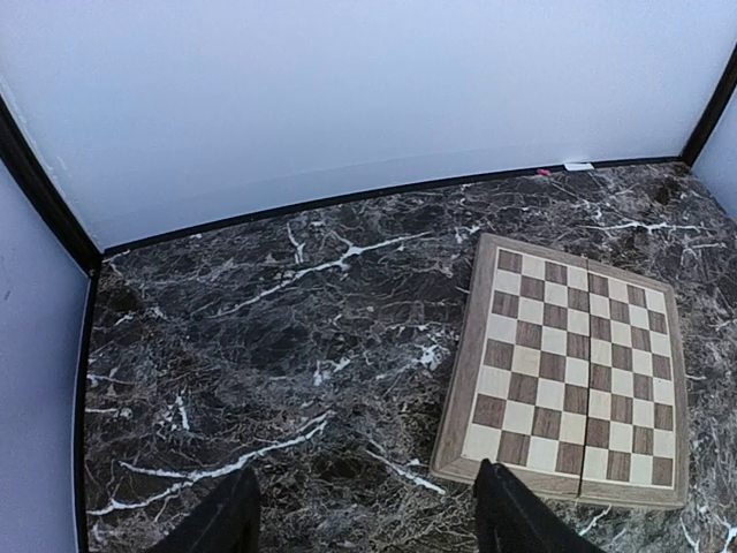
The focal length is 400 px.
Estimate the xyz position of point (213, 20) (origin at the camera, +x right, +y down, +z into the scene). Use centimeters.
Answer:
(-14.9, -26.5, 32.8)

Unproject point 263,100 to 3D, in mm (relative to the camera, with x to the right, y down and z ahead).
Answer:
(-111, -207, 422)

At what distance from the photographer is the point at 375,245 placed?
0.492m

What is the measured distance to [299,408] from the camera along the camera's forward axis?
0.375 m

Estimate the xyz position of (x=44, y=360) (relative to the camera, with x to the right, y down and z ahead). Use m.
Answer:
(-0.389, 0.101, 0.376)

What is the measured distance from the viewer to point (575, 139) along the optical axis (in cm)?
58.2

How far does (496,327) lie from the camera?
0.394 meters

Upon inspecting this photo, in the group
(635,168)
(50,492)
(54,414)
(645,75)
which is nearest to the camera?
(50,492)

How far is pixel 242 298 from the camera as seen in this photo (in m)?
0.450

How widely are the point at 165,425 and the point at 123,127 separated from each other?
1.131ft

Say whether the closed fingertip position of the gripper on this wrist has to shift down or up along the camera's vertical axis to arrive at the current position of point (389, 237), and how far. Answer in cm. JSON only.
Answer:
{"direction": "up", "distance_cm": 10.5}

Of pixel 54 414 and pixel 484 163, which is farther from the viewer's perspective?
pixel 484 163

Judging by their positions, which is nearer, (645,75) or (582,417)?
(582,417)

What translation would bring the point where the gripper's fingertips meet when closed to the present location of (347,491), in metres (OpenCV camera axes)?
(-0.013, 0.141, 0.234)

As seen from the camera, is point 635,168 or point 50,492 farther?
point 635,168

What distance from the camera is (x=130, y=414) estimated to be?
36.5 cm

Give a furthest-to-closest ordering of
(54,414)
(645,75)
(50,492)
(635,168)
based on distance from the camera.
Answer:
(635,168)
(645,75)
(54,414)
(50,492)

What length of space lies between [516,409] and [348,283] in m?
0.232

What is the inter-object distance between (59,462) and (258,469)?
10.30 inches

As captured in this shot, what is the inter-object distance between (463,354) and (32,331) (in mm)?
503

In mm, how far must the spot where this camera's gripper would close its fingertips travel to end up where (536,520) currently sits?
45

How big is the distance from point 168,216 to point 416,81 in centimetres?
38.3

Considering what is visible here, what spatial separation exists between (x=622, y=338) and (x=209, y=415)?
45.9cm

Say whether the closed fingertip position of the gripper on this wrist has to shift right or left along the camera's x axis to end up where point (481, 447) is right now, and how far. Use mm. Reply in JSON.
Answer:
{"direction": "right", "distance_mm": 109}

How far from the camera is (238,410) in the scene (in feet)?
1.222

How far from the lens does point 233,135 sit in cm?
44.9

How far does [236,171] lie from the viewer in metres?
0.492
